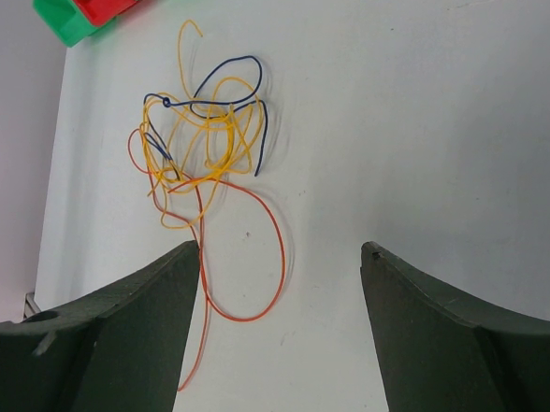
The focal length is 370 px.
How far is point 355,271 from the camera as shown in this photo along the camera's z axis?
0.211 metres

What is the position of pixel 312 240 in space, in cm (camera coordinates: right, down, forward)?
(2.4, 2.2, 23.5)

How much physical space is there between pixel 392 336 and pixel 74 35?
2.010 feet

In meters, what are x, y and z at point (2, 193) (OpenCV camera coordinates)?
(-0.497, -0.022, 0.669)

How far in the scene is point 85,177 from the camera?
54.6 cm

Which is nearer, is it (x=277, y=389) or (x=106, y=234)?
(x=277, y=389)

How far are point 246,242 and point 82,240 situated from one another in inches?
14.33

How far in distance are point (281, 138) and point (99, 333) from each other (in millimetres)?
210

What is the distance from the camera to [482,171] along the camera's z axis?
16.7 centimetres

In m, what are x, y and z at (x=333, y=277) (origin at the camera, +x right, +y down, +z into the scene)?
(0.036, 0.043, 0.222)

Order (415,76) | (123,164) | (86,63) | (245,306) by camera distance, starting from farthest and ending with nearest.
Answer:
(86,63)
(123,164)
(245,306)
(415,76)

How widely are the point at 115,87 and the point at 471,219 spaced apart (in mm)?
475

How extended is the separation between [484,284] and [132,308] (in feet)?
0.492

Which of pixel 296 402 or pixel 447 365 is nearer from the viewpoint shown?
pixel 447 365

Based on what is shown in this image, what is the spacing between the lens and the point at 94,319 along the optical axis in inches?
2.86

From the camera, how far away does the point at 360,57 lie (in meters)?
0.221

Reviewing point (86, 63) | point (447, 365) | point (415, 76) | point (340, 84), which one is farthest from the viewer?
point (86, 63)

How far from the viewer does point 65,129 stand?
642 mm

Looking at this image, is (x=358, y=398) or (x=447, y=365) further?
(x=358, y=398)

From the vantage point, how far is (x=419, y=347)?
0.086 m

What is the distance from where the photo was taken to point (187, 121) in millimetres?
354

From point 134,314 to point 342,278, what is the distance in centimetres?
15.1

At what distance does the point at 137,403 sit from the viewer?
88 mm
